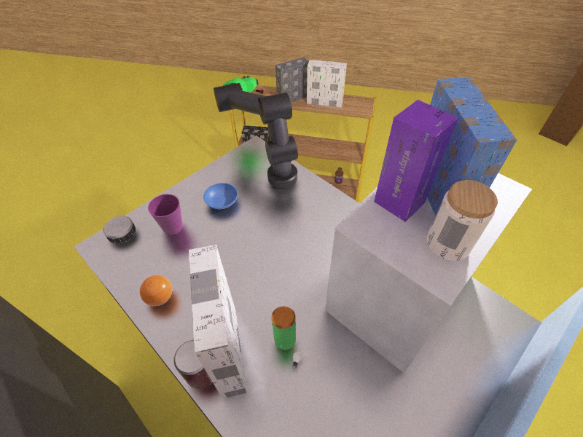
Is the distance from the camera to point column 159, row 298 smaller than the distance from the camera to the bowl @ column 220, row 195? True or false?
True.

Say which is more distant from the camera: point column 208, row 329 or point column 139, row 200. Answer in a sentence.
For point column 208, row 329 versus point column 139, row 200, the deeper object is point column 139, row 200.

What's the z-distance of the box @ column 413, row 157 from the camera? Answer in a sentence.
Measured from the camera, the box @ column 413, row 157 is 604 mm away.

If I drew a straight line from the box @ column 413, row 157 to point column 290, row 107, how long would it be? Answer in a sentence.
The box @ column 413, row 157 and point column 290, row 107 are 572 mm apart.

